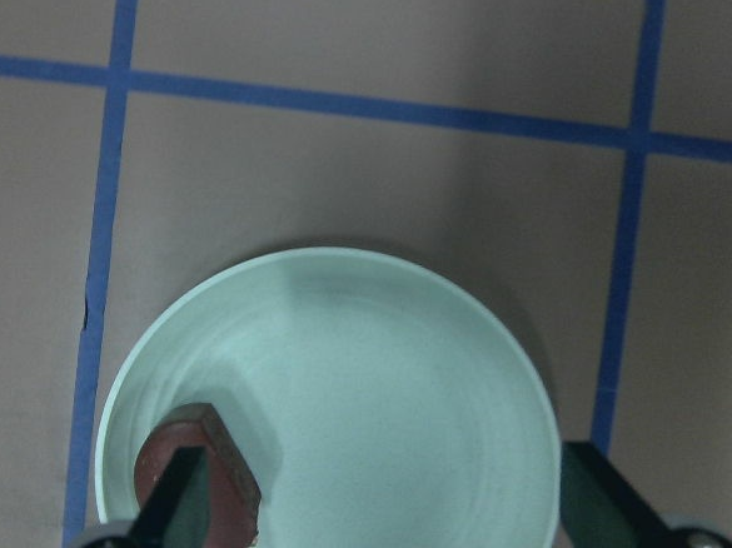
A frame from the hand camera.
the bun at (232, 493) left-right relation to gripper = Left.
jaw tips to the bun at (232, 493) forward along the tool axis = 71 millimetres.
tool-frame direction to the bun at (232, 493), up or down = Down.
